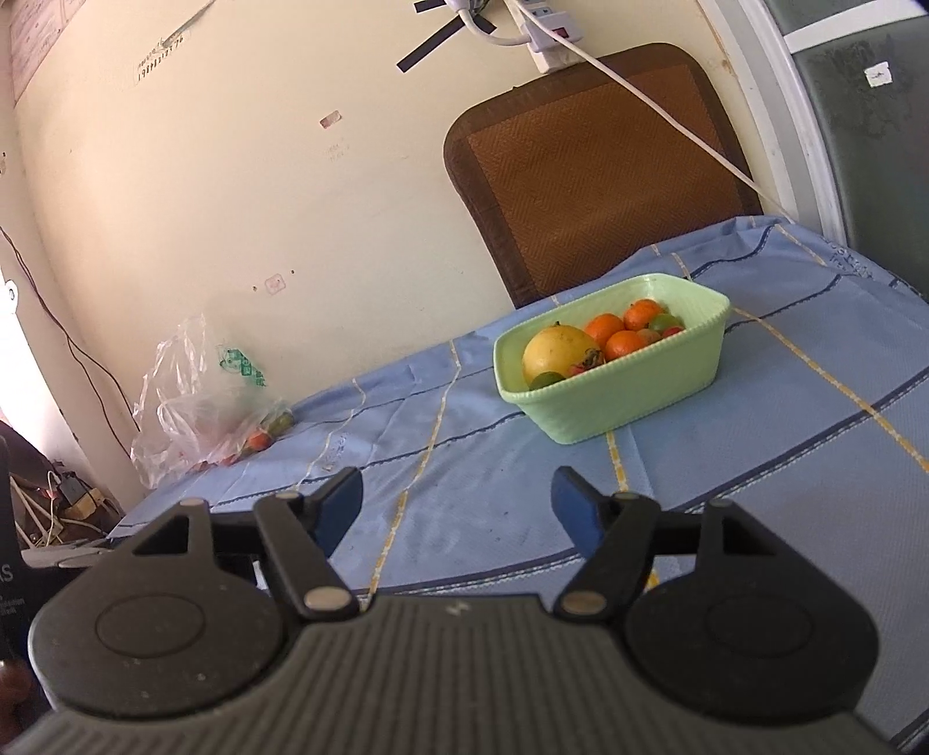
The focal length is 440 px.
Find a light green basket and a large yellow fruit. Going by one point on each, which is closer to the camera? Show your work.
Light green basket: at (662, 373), depth ≈ 25.6 cm
Large yellow fruit: at (559, 347), depth ≈ 31.1 cm
Depths: 25.6 < 31.1
Answer: light green basket
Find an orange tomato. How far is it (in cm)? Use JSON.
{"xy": [637, 318], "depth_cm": 36.0}
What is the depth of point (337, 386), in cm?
66.5
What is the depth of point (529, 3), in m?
0.387
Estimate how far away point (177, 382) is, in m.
0.624
